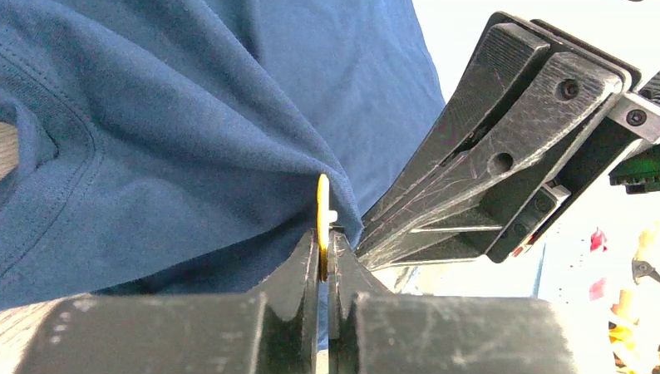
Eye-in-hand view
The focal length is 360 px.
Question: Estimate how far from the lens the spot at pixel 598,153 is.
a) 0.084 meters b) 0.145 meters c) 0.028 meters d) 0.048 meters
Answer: b

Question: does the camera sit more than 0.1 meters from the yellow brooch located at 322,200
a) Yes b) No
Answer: a

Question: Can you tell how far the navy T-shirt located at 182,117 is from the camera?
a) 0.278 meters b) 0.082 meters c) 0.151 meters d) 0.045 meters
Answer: c

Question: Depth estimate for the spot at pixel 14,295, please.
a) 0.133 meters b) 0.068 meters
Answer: a

